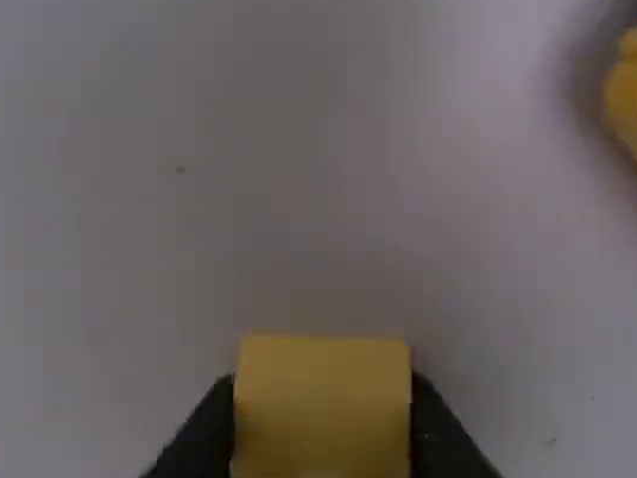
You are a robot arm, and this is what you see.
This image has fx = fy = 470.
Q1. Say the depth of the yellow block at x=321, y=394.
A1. The yellow block at x=321, y=394 sits about 3.1 inches away.

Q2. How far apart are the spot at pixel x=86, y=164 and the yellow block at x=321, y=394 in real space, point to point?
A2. Estimated: 2.2 inches.

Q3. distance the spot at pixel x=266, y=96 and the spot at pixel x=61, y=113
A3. Best guess: 1.4 inches.

